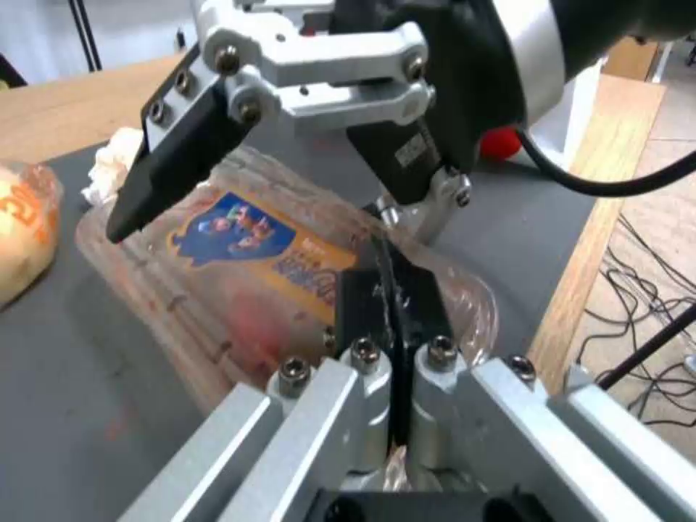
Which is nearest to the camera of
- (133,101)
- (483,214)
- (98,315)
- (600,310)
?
(98,315)

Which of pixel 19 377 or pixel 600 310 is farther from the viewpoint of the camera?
pixel 600 310

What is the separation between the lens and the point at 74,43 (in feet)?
7.325

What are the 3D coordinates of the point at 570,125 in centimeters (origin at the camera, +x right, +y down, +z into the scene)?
(17.4, -8.0, 27.2)

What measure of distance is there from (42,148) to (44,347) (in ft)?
0.770

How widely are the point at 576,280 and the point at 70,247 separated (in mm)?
325

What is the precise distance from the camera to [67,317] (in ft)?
0.626

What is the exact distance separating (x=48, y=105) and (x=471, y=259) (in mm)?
497

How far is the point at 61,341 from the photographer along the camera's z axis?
18.0 cm

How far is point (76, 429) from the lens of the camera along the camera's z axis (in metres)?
0.149

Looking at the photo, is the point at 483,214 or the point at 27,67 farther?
the point at 27,67

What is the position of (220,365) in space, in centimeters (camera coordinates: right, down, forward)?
(-6.1, 3.7, 16.9)

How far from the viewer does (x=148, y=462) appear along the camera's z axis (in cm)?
14.1

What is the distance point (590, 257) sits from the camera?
0.230 metres

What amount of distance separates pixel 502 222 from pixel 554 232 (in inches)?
1.41

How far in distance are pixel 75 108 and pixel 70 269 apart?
28.5 centimetres

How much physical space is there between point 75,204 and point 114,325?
12.4cm

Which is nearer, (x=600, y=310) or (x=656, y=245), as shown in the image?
(x=600, y=310)

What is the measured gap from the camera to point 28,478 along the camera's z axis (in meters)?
0.136

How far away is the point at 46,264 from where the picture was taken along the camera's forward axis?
213mm

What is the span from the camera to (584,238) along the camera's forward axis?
0.244m

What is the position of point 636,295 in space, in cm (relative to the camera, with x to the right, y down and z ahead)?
(106.3, 9.2, 127.8)

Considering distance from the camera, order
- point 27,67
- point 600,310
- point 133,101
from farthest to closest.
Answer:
point 27,67 > point 600,310 > point 133,101
